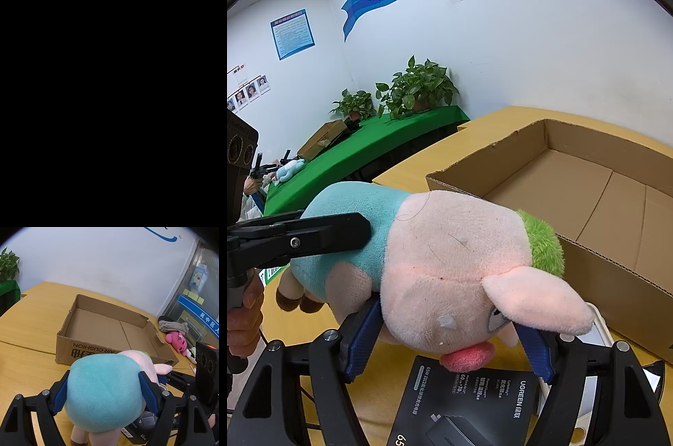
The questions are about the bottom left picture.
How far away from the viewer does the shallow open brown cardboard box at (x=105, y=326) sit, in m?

0.462 m.

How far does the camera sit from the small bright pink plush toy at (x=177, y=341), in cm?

63.0 cm.

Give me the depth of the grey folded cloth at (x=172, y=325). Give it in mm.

754 mm.

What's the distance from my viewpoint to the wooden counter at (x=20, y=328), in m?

0.260 m.

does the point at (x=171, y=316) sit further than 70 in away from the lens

No.

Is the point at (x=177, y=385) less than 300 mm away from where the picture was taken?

Yes.

